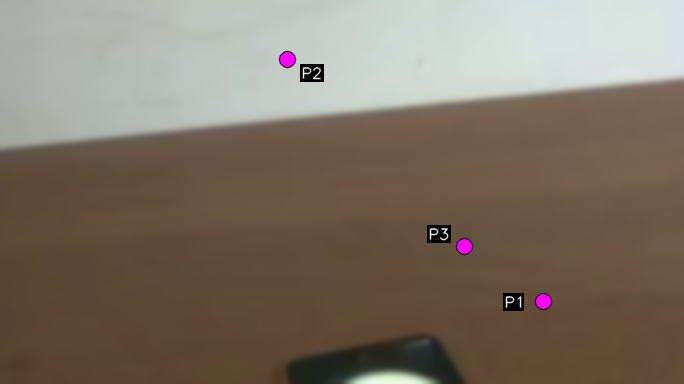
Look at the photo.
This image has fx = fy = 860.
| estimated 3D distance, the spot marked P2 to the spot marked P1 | 27 centimeters |
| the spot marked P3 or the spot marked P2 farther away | the spot marked P2 |
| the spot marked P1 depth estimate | 42 centimeters |
